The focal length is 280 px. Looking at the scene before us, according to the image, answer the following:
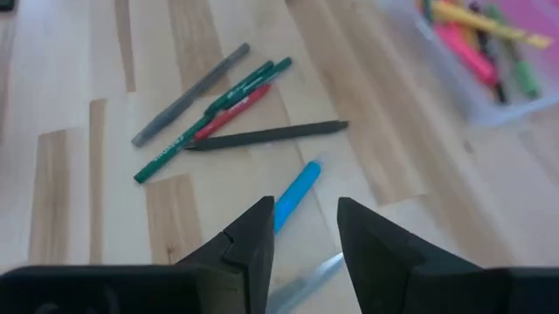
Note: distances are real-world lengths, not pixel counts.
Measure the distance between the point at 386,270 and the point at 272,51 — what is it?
0.895 ft

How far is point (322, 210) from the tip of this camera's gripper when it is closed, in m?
0.12

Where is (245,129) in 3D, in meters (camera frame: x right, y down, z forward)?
(-0.031, -0.026, 0.256)

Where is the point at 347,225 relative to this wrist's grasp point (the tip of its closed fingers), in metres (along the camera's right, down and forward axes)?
(0.011, 0.003, -0.016)

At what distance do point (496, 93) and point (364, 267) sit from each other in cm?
27.4

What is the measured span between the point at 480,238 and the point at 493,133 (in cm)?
10.3

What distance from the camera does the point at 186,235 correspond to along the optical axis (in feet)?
0.70

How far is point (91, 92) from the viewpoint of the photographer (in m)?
0.27

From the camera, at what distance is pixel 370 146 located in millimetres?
250

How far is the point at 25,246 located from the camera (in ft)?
0.69

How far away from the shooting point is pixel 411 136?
25.5cm

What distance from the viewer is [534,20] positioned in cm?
29.0

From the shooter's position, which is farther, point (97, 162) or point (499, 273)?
point (97, 162)

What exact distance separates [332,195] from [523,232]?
0.493 ft

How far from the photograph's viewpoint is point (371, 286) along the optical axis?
0.08 m

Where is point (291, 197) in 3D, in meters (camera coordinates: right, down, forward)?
(0.008, 0.030, 0.218)

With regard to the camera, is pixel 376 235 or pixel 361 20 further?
pixel 361 20

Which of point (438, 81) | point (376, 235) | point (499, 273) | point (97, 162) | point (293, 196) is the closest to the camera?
point (499, 273)

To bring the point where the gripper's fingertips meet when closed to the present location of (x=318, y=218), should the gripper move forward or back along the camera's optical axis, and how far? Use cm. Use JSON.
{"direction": "forward", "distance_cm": 11.2}

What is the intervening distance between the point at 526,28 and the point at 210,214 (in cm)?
37.1

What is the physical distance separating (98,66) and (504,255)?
39.9 centimetres

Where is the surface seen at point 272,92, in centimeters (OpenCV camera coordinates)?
(-0.8, -6.5, 27.5)

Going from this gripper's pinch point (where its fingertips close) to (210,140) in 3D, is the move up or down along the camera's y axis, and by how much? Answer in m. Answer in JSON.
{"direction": "up", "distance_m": 0.034}

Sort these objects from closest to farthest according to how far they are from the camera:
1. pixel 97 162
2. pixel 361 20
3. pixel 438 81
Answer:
pixel 97 162
pixel 438 81
pixel 361 20

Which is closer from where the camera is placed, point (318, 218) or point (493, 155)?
point (318, 218)

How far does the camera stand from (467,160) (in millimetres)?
245

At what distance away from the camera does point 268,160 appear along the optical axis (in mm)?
243
